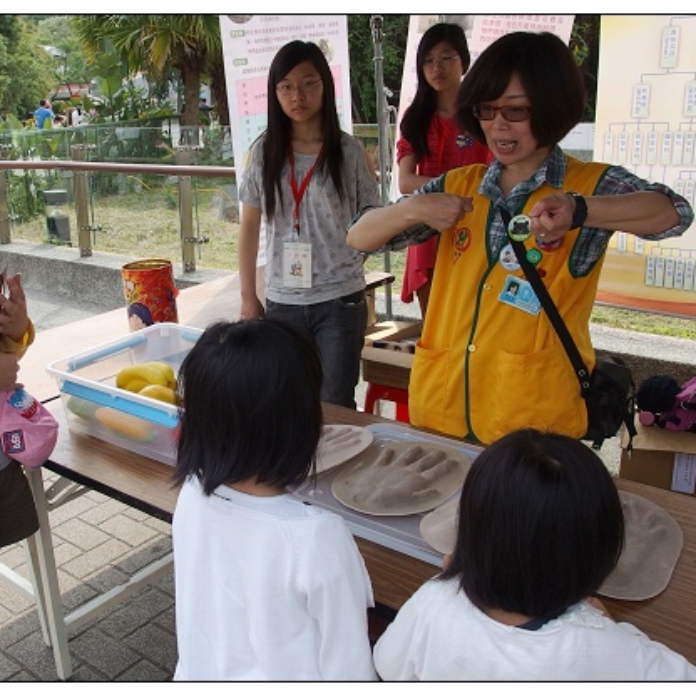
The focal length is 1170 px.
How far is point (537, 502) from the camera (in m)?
1.625
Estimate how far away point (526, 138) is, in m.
2.275
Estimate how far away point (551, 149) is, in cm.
232.7
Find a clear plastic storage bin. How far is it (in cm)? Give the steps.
Location: (121, 404)
Edges: (89, 434), (178, 325)
Size in pixels = √((178 − 89)² + (434 − 325)²) = 141 px
Real size ≈ 30.7 cm
Distance = focal length × real size ÷ size in pixels = 1170 × 30.7 ÷ 141 = 254.7 cm
